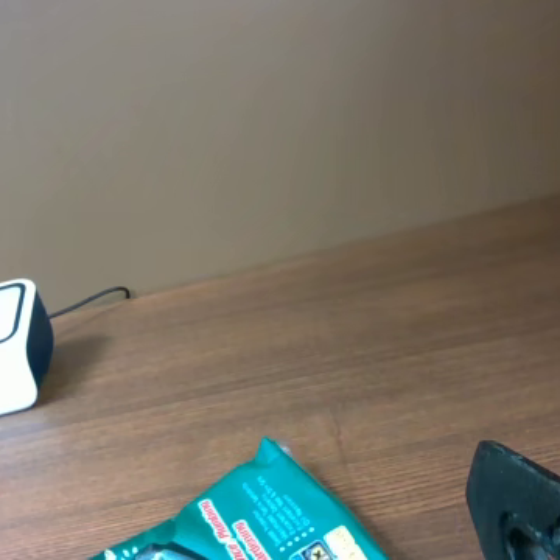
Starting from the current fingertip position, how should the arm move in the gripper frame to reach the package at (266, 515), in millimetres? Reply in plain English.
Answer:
For the tool tip to get to the package at (266, 515), move it 21 mm right, 155 mm down and 120 mm forward.
